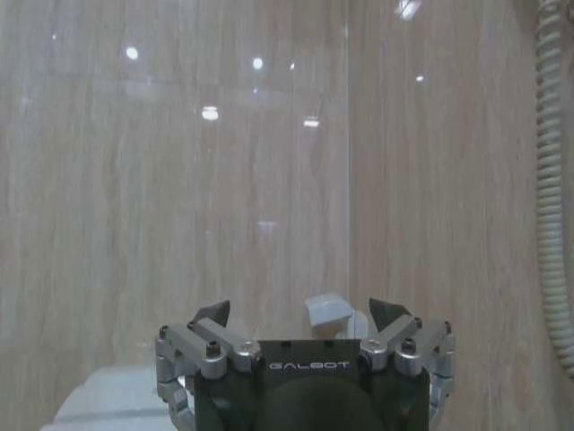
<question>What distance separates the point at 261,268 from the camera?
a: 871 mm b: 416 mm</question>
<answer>a: 871 mm</answer>
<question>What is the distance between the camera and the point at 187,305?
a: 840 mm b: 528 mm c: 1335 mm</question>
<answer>a: 840 mm</answer>
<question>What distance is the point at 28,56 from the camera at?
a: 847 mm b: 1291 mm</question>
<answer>a: 847 mm</answer>
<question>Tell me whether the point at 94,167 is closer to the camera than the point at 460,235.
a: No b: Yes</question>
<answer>a: No</answer>
